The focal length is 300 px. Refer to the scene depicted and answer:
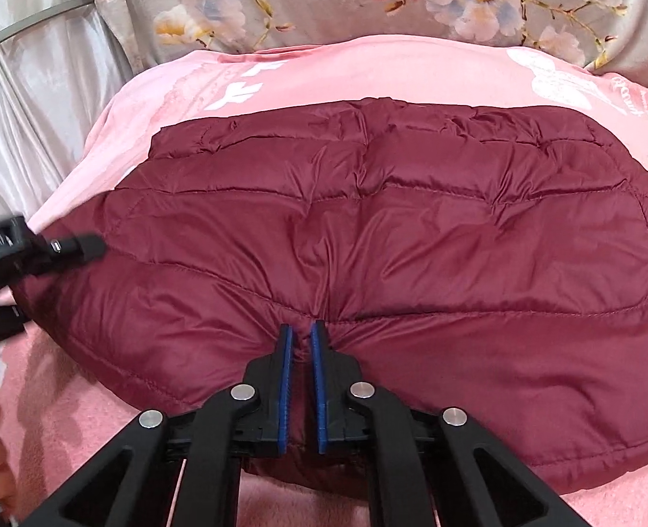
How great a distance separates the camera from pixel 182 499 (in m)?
0.038

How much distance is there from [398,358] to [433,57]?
0.518m

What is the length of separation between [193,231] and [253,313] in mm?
66

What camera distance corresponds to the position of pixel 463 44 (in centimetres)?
45.3

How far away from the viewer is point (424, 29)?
476 millimetres

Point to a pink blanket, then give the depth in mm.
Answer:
[351, 68], 445 mm

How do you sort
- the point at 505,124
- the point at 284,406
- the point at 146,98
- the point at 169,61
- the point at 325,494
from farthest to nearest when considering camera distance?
1. the point at 169,61
2. the point at 146,98
3. the point at 505,124
4. the point at 325,494
5. the point at 284,406

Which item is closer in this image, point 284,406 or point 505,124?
point 284,406

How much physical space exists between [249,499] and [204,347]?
0.071m

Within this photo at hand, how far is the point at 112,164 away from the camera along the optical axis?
1.380 feet

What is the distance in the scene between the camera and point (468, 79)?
0.343m

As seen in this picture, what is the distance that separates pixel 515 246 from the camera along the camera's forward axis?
11.8 centimetres

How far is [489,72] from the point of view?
35.0cm

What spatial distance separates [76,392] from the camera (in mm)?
143

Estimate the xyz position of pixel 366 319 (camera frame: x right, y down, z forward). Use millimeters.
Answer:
(17, 23, 119)

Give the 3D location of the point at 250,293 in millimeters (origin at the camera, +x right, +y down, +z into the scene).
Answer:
(-32, 13, 129)

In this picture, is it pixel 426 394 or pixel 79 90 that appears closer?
pixel 426 394

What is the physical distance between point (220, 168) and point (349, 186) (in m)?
0.100

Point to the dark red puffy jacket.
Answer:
(399, 246)
